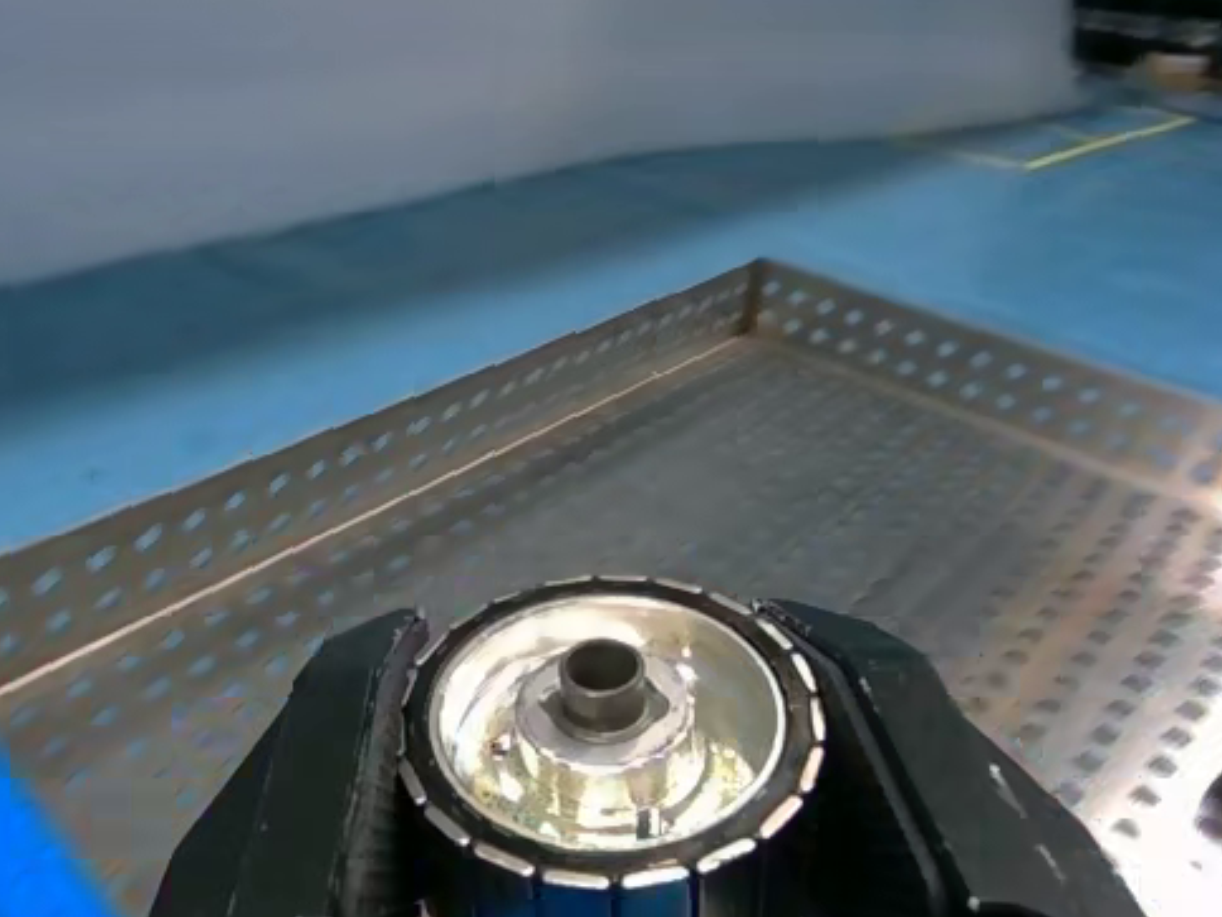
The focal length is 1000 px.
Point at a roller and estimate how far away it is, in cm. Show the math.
Location: (602, 736)
Edges: (417, 808), (811, 808)
Size in the image = 811 − 417 = 394 px
Real size ≈ 2.9 cm
Depth = focal length × real size ÷ size in the image = 1000 × 2.9 ÷ 394 = 7.4 cm
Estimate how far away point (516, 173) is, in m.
0.702
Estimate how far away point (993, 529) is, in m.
0.370
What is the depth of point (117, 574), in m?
0.286
